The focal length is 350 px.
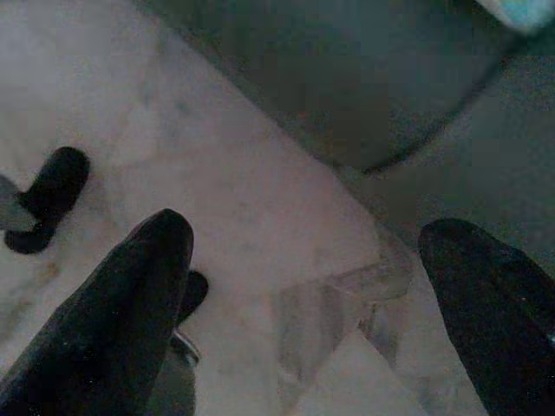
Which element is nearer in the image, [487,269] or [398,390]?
[487,269]

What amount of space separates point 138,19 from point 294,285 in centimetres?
58.6

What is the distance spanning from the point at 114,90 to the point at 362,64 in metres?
0.534

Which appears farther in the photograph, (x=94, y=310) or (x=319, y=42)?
(x=319, y=42)

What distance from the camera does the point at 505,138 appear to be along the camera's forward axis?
0.897ft

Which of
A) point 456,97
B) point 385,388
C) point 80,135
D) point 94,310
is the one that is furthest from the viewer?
point 385,388

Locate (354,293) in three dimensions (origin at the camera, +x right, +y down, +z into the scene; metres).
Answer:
(0.156, 0.180, 0.705)

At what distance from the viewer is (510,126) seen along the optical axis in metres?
0.272

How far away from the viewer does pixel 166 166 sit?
2.147 ft

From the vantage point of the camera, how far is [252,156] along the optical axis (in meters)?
0.686

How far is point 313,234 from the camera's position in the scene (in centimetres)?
69.9

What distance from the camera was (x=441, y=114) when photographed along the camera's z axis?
0.870 ft

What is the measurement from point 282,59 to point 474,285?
0.256m

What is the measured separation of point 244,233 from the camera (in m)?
0.678

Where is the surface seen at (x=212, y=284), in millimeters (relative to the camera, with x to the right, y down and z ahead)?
(-123, 152, 663)

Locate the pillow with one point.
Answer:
[520, 10]

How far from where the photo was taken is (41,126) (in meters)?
0.612

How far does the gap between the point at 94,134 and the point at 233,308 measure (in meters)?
0.411
